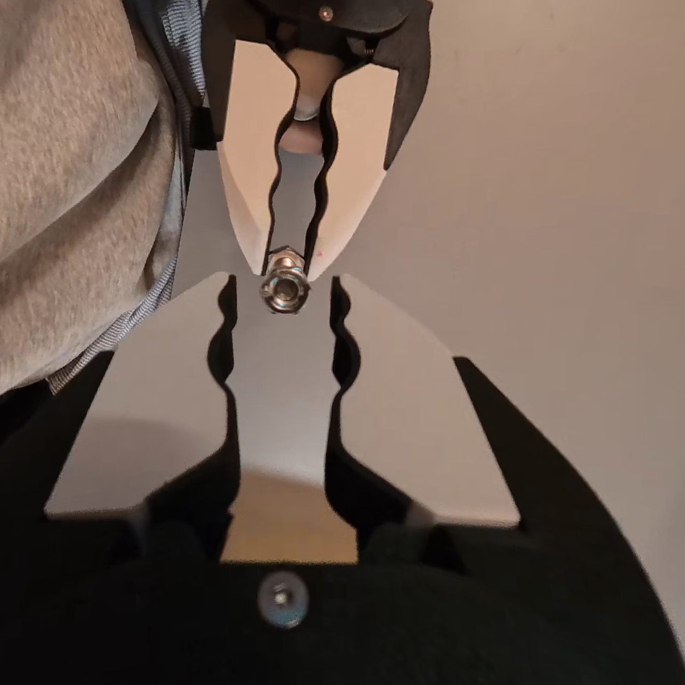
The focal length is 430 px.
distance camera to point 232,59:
15.7 cm.
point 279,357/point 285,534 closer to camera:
Point 279,357.
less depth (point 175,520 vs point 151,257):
Point 175,520.
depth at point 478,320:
33.9 cm.
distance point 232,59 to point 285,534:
36.6 cm.
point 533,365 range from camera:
35.3 cm.
